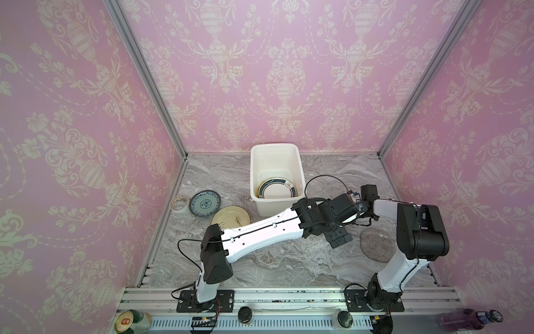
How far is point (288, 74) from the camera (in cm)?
90.9
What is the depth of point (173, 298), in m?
0.727
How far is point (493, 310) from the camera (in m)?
0.555
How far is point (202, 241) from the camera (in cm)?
50.0
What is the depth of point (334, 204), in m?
0.519
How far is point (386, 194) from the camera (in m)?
1.058
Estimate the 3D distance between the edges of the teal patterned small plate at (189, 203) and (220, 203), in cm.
15.5
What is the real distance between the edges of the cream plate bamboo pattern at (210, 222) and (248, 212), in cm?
17.7
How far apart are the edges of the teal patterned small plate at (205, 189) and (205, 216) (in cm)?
14.9
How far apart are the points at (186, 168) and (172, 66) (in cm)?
53.4
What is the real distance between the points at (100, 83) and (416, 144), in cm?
130.2
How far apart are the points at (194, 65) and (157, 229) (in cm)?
77.0
